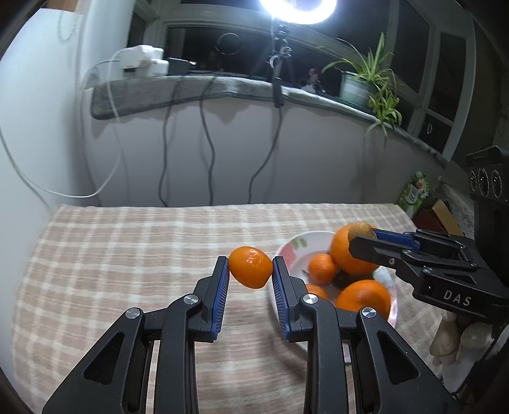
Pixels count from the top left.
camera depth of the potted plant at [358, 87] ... 44.8 cm
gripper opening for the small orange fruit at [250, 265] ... 2.7 cm
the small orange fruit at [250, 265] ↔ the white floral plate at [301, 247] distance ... 15.4 cm
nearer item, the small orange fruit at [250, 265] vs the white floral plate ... the small orange fruit
